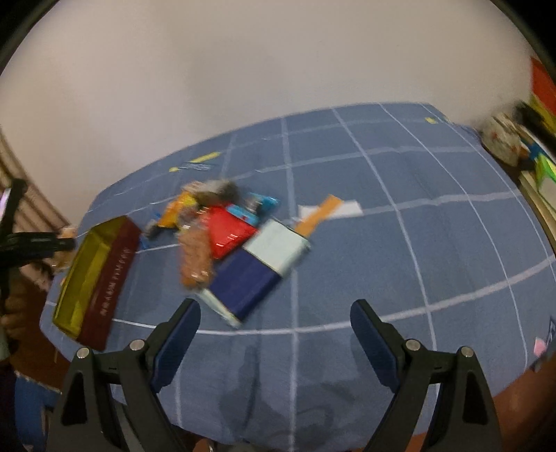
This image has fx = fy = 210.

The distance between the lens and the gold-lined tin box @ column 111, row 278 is 25.8 cm.
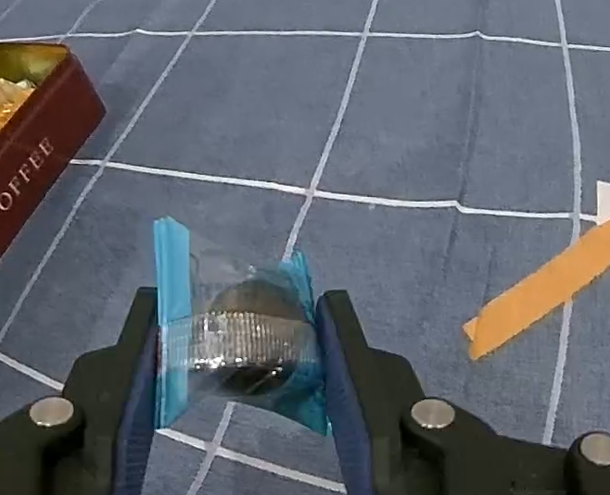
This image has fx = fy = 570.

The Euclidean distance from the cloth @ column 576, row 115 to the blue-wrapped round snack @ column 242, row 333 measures 23.1 cm.
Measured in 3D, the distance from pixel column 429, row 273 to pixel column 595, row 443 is 15.8 cm.
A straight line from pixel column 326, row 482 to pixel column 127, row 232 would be 15.7 cm long.
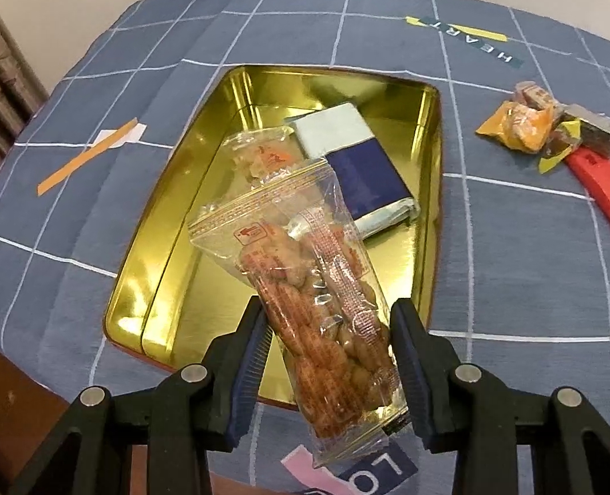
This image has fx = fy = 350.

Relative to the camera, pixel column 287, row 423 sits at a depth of 19.3 cm.
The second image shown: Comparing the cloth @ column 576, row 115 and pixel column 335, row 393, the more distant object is the cloth @ column 576, row 115.
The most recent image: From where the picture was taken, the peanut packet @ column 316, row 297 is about 10.8 cm away.
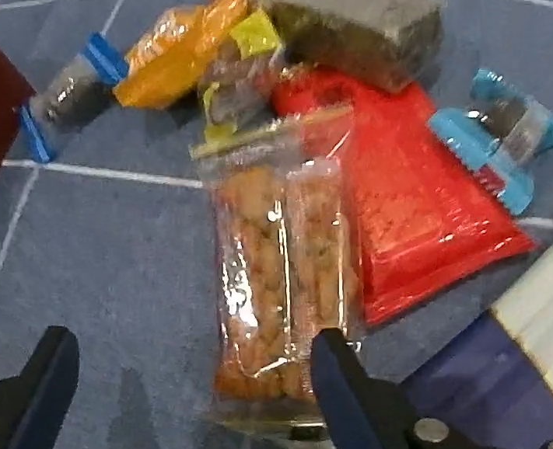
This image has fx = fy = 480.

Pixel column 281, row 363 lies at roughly 13.5 cm from the camera.
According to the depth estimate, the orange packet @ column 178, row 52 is 18.0 cm from the camera.
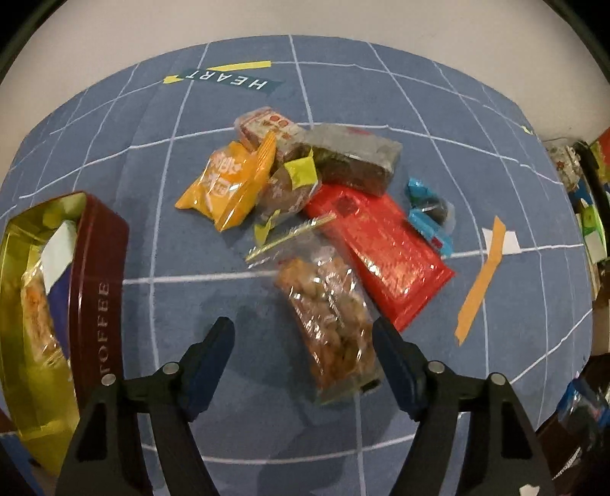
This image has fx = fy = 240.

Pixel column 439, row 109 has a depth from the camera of 21.1 cm.
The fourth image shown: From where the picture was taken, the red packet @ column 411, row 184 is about 15.6 cm away.
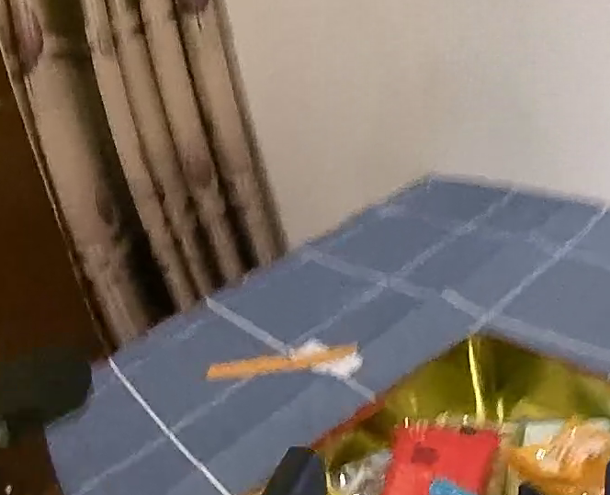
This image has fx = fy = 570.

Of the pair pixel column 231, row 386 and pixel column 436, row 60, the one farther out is pixel column 436, row 60.
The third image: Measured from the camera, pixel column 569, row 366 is 18.2 cm away.
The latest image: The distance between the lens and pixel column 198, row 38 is 105.7 cm.
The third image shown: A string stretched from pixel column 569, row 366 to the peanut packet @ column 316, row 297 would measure 20.2 cm.
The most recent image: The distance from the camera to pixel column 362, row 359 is 43.1 cm.
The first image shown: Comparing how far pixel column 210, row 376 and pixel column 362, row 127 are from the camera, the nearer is pixel column 210, row 376.
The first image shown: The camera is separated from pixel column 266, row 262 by 21.5 cm.
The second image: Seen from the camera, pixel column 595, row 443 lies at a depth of 7.5 cm.
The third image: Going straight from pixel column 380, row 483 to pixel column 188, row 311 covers 16.4 cm.
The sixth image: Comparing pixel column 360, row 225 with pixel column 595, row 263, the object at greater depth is pixel column 360, row 225.
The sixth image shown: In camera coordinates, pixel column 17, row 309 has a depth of 104.2 cm.
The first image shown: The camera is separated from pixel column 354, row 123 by 37.5 cm.
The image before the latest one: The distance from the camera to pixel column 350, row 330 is 11.4 cm.
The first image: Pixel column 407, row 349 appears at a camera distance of 6.2 cm.
